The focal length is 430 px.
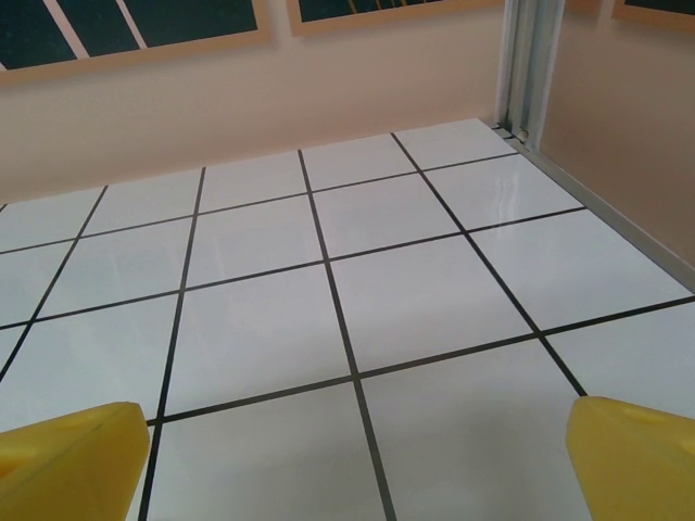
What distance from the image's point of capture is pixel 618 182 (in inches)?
14.32

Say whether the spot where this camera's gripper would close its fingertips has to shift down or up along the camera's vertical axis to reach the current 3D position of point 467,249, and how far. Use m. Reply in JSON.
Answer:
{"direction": "up", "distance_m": 0.045}

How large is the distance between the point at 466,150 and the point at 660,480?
0.374m

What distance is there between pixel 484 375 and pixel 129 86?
0.415 m

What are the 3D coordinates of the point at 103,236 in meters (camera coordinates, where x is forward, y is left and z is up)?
(0.358, 0.205, 0.024)

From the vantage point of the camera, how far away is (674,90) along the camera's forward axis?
0.999 ft

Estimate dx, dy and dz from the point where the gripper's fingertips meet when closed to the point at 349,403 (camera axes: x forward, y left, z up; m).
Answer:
(0.114, 0.001, -0.032)

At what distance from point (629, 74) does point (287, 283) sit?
0.318 metres

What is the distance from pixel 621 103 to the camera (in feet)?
1.155

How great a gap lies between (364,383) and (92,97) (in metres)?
0.395

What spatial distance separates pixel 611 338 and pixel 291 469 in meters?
0.172

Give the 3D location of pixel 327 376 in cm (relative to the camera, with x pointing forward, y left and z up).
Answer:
(22.1, 1.0, -5.7)

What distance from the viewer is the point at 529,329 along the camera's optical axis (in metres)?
0.230

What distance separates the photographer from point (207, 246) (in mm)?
327

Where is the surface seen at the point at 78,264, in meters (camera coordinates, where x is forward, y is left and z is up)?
(0.329, 0.207, 0.001)

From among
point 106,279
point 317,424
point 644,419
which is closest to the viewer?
point 644,419

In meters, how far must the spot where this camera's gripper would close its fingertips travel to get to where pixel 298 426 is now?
0.118

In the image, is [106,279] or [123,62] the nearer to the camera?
[106,279]

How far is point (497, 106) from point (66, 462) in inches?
20.56

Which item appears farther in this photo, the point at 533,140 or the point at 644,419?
the point at 533,140

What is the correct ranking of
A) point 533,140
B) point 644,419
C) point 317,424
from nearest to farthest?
1. point 644,419
2. point 317,424
3. point 533,140

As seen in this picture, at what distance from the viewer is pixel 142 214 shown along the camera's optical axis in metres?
0.379

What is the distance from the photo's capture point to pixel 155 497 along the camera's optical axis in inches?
7.14

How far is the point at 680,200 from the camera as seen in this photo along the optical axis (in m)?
0.310

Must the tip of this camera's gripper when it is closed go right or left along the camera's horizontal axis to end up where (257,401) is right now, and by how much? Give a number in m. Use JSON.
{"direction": "left", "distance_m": 0.047}

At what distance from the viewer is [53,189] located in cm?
45.4

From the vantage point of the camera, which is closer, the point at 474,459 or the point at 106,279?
the point at 474,459
